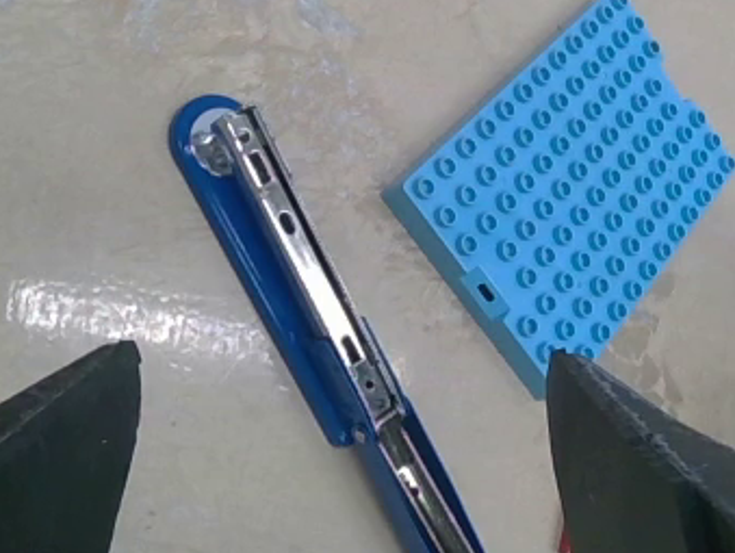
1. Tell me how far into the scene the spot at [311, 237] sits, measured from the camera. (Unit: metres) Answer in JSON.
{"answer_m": 0.332}
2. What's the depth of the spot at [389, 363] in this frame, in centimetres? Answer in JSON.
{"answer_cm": 37.1}
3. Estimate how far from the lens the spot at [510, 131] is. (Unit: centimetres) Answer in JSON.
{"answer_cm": 39.7}
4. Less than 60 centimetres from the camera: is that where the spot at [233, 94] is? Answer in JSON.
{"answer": true}
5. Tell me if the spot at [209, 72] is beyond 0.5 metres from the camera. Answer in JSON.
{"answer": false}
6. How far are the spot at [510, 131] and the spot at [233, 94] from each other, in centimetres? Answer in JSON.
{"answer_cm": 13.2}
